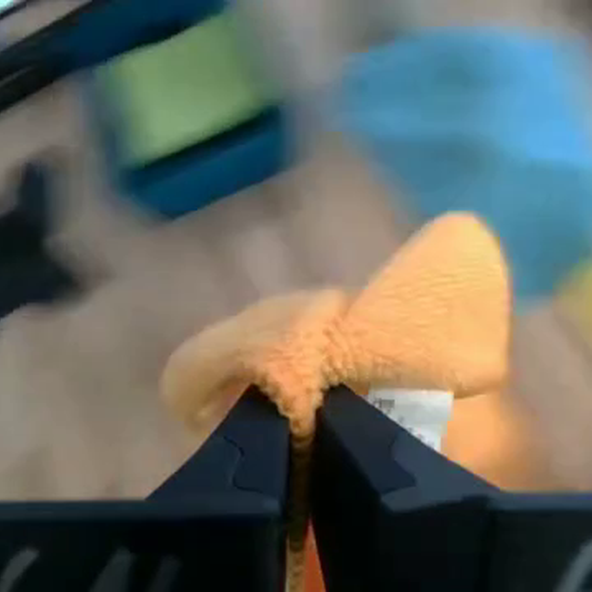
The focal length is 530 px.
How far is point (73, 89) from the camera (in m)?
0.646
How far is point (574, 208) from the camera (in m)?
0.397
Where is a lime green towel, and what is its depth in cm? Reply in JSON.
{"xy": [188, 91], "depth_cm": 54.8}
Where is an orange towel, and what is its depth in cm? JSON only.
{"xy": [418, 334], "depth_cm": 10.6}
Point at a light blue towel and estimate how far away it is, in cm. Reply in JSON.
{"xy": [464, 115], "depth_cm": 43.5}
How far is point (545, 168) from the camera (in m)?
0.406
